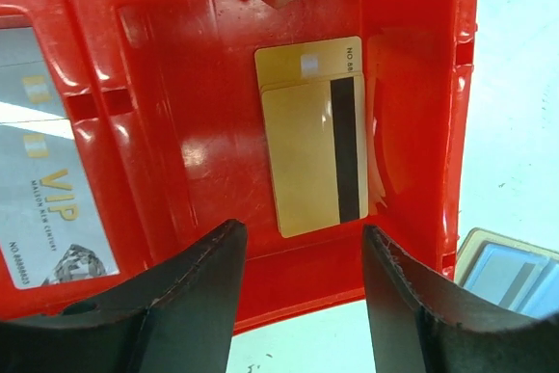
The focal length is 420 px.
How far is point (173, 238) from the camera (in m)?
0.141
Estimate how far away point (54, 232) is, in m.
0.202
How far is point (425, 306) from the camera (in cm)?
7.5
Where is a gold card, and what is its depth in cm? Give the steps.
Location: (313, 111)
Endpoints: (270, 162), (364, 150)
Apparent span = sqrt((364 - 270)**2 + (162 - 150)**2) = 95 px
True span ~ 5.3 cm
Depth = focal length * true span / apparent span = 420 * 5.3 / 95 = 23.4 cm
